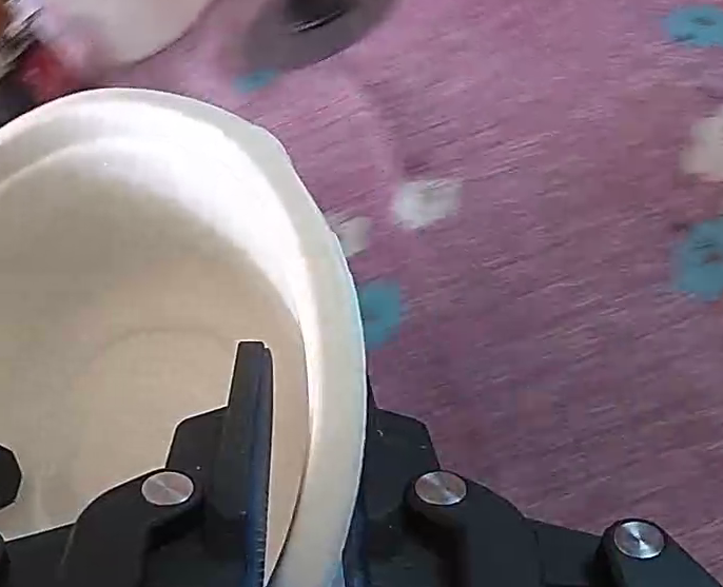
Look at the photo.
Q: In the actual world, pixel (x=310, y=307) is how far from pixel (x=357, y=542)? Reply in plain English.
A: I'd say 3.7 centimeters.
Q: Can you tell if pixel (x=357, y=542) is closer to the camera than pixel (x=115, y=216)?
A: Yes.
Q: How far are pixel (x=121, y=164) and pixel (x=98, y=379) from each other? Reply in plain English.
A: Estimated: 5.8 centimeters.
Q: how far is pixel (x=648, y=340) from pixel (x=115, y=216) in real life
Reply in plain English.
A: Approximately 13.4 centimeters.
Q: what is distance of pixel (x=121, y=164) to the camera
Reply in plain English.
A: Somewhere near 14.3 centimeters.
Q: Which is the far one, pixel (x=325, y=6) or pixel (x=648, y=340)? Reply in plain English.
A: Pixel (x=325, y=6), by depth.
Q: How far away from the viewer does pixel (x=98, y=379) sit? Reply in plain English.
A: Roughly 16.1 centimeters from the viewpoint.
